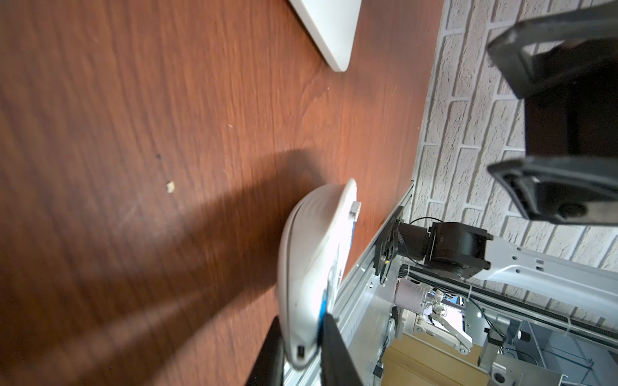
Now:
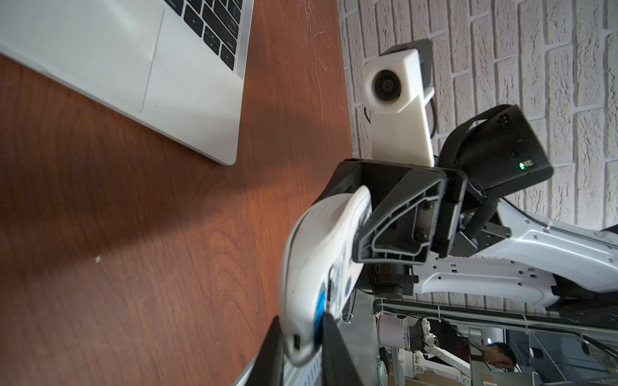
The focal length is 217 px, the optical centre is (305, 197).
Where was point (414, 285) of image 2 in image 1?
[482, 270]
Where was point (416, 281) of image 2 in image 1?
[486, 267]
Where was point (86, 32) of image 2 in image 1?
out of view
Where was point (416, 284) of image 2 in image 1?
[484, 271]
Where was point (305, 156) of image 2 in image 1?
[394, 89]
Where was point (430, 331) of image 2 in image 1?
[441, 301]
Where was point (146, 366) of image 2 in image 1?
[222, 336]
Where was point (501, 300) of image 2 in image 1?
[547, 299]
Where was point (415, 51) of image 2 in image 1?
moved
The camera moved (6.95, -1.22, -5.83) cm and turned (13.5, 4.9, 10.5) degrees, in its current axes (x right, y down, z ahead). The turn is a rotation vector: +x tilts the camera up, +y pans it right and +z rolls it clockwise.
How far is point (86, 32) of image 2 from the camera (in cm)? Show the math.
Same point in image 1: out of view, so can't triangulate
Depth ≈ 12.0 cm
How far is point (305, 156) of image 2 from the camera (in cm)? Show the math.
Same point in image 1: (394, 89)
Lens distortion: small, but non-square pixels can throw off triangulation
Depth ≈ 36.6 cm
